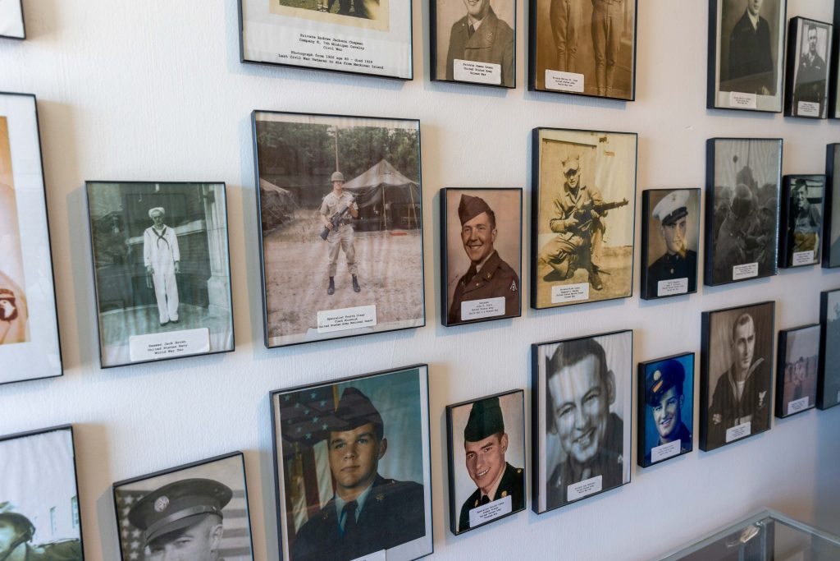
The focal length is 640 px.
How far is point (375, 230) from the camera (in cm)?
99.6
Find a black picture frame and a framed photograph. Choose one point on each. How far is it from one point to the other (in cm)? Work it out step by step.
Black picture frame: pixel (342, 256), depth ≈ 97.5 cm
Framed photograph: pixel (339, 225), depth ≈ 96.8 cm
Gap across the image ≈ 4.7 cm
Depth gap = 97.5 - 96.8 = 0.7 cm
Distance = sqrt(gap across the image^2 + depth gap^2) = sqrt(4.7^2 + 0.7^2) = 4.8 cm
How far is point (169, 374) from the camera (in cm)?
89.9
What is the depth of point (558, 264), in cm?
118.5
